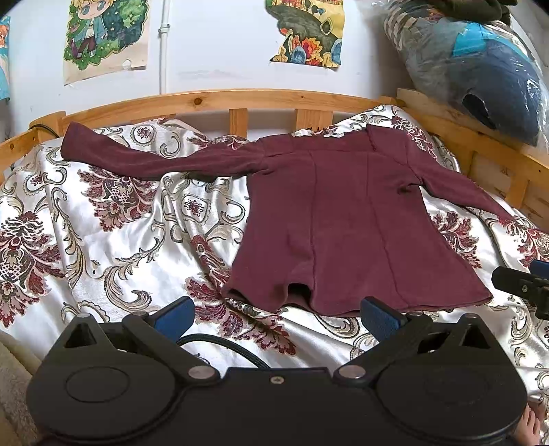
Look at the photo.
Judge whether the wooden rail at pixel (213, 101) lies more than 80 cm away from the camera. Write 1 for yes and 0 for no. 0
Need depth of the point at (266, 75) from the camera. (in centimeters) 62.1 cm
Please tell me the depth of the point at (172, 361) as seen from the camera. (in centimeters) 6.2 cm
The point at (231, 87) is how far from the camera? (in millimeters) 610 mm
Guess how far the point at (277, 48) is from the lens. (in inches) 22.9 in
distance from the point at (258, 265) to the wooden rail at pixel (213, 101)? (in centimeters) 46.5 cm
